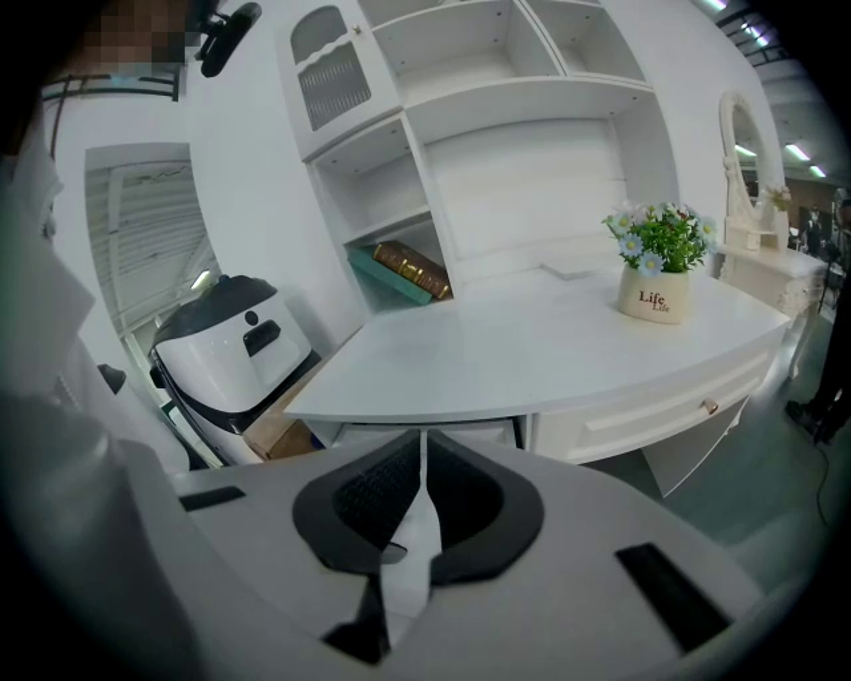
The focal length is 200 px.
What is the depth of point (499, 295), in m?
0.472
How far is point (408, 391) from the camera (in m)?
0.264
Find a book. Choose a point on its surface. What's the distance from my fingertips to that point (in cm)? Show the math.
Where the fingertips would meet: pixel (414, 430), depth ≈ 10.7 cm
Book: pixel (408, 264), depth ≈ 49.6 cm
Forward = object depth − fingertip depth = 49.6 − 10.7 = 38.9 cm
Right of the fingertips ≈ -4.0 cm
Down from the fingertips ≈ -23.7 cm
Straight-line distance = √(forward² + right² + down²) = √(38.9² + (-4.0)² + (-23.7)²) = 45.7 cm
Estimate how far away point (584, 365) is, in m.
0.205
